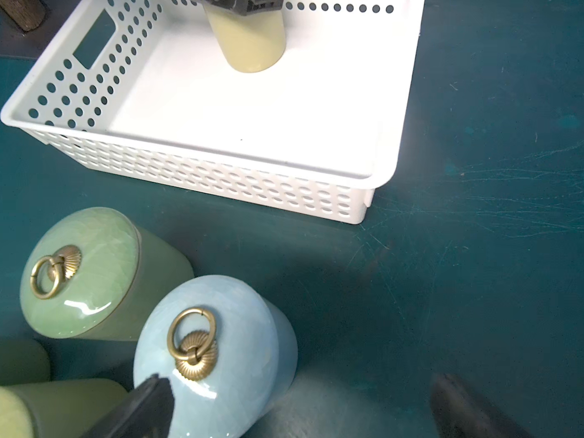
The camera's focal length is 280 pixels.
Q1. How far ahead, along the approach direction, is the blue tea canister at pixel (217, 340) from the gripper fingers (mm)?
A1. 46 mm.

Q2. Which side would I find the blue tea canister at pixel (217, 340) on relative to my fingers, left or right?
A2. Left.

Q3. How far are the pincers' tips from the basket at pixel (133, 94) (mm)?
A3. 398 mm.

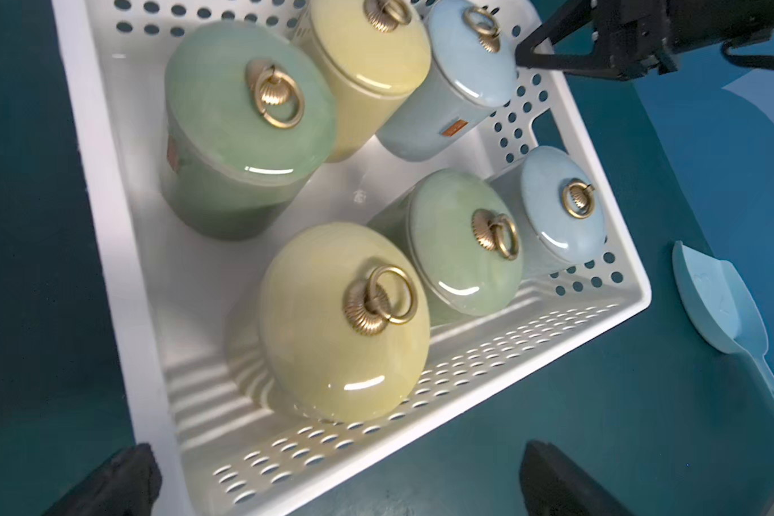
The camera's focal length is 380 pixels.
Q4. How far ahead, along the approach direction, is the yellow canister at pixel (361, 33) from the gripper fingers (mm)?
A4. 162 mm.

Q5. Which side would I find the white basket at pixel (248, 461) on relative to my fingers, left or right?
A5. Left.

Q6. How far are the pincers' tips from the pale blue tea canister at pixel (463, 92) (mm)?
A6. 213 mm.

